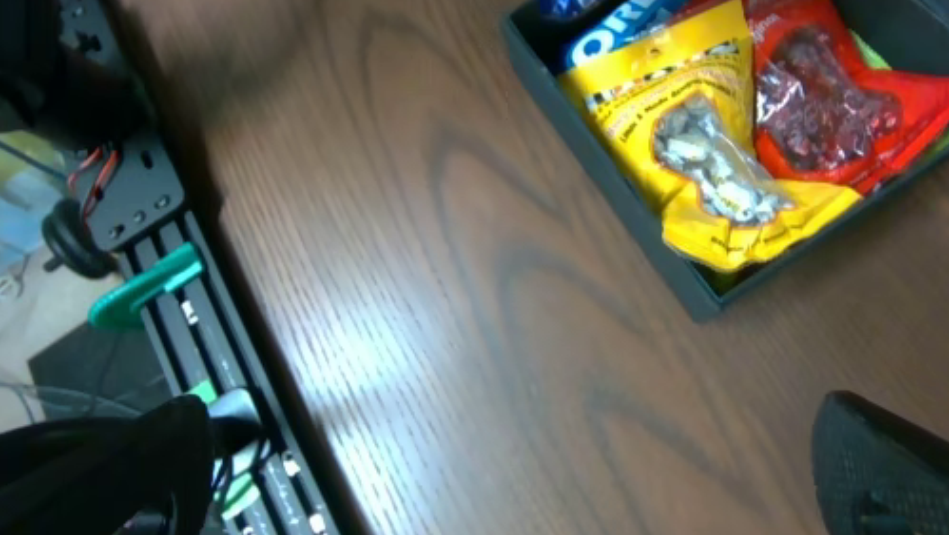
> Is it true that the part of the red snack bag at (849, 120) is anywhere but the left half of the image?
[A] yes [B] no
A
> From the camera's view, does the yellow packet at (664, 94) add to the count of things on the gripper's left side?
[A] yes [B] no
B
